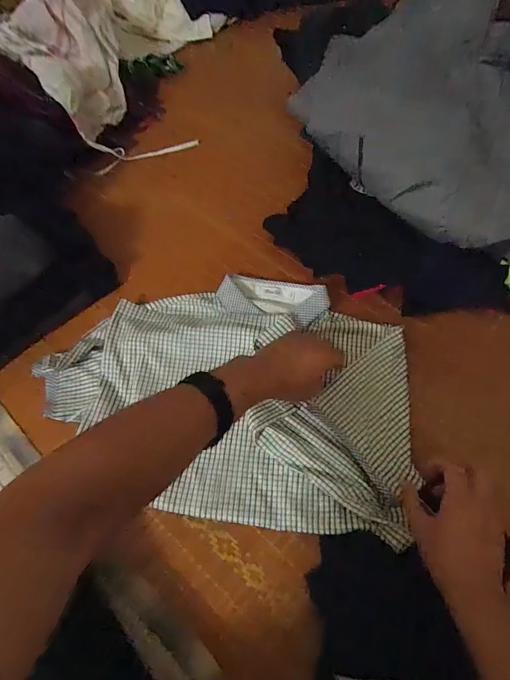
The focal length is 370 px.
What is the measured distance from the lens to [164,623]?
46.5 cm

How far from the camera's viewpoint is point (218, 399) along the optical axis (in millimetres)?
375

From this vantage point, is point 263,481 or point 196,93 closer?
point 263,481

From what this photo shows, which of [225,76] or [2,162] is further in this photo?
[225,76]

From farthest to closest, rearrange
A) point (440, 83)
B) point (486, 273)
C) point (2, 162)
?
point (2, 162) > point (486, 273) > point (440, 83)

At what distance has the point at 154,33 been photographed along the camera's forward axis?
1001 millimetres

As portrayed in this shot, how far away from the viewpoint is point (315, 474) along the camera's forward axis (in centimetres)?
51.5

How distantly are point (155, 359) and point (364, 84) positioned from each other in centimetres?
52.4

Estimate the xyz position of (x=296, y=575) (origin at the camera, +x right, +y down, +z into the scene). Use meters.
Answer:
(0.053, 0.303, 0.480)

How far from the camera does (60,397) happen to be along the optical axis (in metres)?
0.60

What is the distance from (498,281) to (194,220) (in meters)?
0.55

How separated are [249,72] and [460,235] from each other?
71.7 centimetres

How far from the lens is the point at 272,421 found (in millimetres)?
545

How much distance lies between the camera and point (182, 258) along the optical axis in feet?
2.33

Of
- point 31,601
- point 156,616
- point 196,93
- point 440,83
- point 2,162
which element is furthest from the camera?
point 196,93

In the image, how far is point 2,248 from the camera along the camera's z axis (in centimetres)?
60.8

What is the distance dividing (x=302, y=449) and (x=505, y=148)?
52.4 cm

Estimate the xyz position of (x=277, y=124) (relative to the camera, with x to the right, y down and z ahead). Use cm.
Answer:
(5.2, -48.9, 84.6)

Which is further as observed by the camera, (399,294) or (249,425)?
(399,294)

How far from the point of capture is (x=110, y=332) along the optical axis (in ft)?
2.03

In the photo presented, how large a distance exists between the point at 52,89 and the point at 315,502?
894mm

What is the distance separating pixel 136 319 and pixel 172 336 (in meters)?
0.07

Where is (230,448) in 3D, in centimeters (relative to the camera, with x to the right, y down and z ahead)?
(-3.5, 15.6, 53.5)
